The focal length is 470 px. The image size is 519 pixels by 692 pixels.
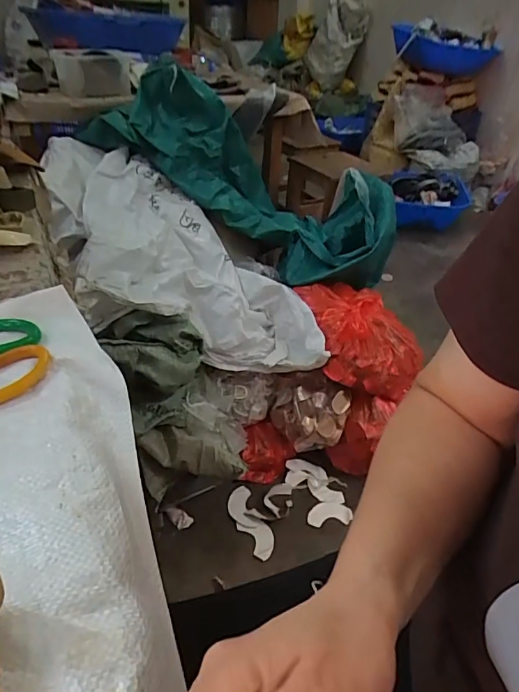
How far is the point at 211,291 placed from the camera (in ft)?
3.46

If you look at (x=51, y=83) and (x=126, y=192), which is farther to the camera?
(x=51, y=83)

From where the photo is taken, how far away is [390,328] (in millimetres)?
1207

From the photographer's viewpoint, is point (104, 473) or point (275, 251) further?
point (275, 251)

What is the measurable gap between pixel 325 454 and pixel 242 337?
0.36 metres

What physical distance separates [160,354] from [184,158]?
0.61 meters

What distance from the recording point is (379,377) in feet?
3.74

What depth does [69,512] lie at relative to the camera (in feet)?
0.92

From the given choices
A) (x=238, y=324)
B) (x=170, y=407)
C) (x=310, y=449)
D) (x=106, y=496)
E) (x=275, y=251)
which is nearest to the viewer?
(x=106, y=496)

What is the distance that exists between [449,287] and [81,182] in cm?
97.1

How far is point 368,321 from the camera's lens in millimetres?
1173

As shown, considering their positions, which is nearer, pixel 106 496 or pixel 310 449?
pixel 106 496

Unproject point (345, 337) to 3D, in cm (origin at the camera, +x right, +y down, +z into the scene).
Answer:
(20.4, -1.9, 112.2)

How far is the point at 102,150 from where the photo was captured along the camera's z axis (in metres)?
1.19

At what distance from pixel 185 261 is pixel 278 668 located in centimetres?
102.6

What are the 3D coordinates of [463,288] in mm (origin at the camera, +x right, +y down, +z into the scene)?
(128, -36, 296)

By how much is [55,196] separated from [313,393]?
28.36 inches

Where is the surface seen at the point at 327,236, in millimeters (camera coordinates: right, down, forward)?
(197, -316, 1374)

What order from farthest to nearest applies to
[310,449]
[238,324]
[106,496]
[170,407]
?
[310,449]
[238,324]
[170,407]
[106,496]

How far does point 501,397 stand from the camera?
281mm

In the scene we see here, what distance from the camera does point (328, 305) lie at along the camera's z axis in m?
1.20

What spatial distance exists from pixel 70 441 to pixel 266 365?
75.9 centimetres

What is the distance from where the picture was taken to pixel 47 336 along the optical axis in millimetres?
418
